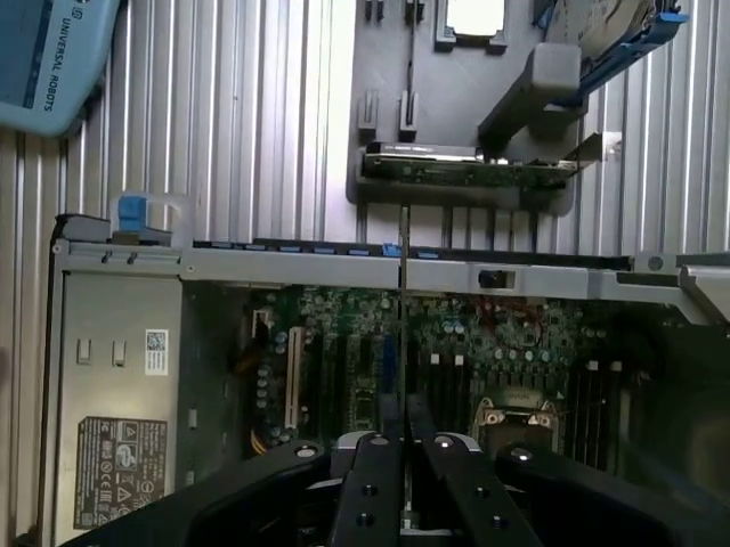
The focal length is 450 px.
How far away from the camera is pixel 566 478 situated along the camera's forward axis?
3.55 inches

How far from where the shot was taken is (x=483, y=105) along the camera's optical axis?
1.325ft

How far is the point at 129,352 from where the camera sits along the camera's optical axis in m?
0.248

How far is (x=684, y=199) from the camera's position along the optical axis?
1.360ft

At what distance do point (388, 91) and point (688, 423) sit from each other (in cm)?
35.5

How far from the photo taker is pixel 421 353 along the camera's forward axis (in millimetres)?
394

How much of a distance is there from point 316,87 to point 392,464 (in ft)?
1.262

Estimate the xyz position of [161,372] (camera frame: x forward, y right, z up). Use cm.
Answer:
(25.0, -11.3, -5.2)

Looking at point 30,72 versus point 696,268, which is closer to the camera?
point 696,268

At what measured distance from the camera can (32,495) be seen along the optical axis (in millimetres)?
405

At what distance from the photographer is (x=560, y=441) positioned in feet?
1.301

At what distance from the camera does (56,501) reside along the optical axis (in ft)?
0.813

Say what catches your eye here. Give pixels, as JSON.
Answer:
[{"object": "ram", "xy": [403, 342]}]

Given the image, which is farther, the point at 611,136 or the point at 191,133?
the point at 191,133

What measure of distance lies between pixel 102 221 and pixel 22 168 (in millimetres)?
211

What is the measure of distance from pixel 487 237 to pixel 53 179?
40.3 cm

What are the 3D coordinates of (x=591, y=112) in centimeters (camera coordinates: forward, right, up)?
(41.3, 21.1, 15.5)

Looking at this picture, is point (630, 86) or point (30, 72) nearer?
point (30, 72)
